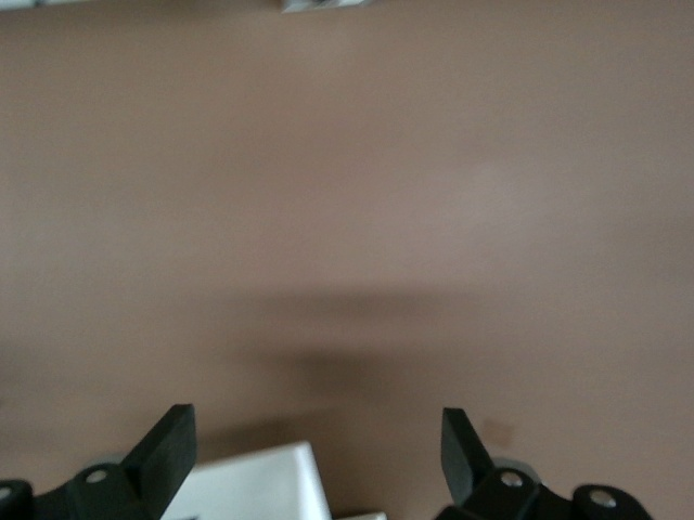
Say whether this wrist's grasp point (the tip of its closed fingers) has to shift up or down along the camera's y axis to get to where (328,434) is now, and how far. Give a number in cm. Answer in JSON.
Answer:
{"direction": "down", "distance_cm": 11.6}

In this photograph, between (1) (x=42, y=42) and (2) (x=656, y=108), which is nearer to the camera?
(2) (x=656, y=108)

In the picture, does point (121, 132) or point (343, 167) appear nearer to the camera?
point (343, 167)

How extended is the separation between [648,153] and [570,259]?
0.372 ft

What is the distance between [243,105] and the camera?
42.7cm

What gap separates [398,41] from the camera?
40.0 cm

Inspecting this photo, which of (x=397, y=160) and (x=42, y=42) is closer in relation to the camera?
(x=397, y=160)

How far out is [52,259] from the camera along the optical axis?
0.47 meters

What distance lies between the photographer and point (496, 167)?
0.39m

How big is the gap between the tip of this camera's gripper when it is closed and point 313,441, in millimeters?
290

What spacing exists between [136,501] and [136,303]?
1.321ft

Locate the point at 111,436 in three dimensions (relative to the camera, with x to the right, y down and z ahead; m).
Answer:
(-0.266, 0.195, 0.463)

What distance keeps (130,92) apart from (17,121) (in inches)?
5.70

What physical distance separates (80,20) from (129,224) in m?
0.23

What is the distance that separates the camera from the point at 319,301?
0.42 m

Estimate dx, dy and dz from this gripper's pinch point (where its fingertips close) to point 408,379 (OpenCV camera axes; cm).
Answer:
(6.8, 5.5, 24.4)

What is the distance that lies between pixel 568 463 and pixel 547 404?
0.06m

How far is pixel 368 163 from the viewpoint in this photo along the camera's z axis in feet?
1.34

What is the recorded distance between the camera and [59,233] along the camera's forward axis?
468mm

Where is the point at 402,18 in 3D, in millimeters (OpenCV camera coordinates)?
(51, -232, 398)

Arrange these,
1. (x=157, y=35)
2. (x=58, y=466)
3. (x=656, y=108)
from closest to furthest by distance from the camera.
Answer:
(x=656, y=108) < (x=157, y=35) < (x=58, y=466)

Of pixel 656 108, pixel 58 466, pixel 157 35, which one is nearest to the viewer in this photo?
pixel 656 108

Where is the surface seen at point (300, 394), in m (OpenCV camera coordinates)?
(-0.050, 0.136, 0.426)

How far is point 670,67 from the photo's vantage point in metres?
0.36

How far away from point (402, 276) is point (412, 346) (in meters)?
0.07

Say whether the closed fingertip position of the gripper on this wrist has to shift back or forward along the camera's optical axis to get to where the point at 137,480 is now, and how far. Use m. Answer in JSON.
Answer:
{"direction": "back", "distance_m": 0.051}

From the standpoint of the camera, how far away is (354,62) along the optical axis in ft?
1.34
